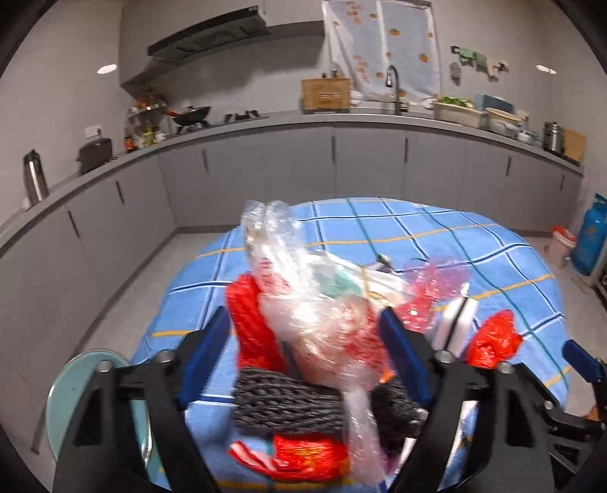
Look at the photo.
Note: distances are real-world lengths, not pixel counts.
how far apart the point at (489, 334) and the point at (501, 262)
No need to be exact. Say it as you would aloud.
Two hundred six millimetres
how far apart the point at (261, 252) and the point at (409, 149)
No need to be exact. Say it as you would aloud.
One thousand three hundred seventy-seven millimetres
how far apart the point at (404, 81) and the point at (337, 170)
No need to be exact. Say it as you would aloud.
One thousand eighty-nine millimetres
What is the distance between the camera and the point at (404, 81)? No need to be exact. Say it as you would aloud.
One thousand four hundred fifteen millimetres
Camera distance of the point at (501, 262)? No need to be exact. Say it as you would aloud.
Two hundred eighty-four millimetres
What depth would a depth sensor at the camera report for the point at (409, 149)? No need to be exact. Say it as you would aloud.
One thousand one hundred ninety-six millimetres
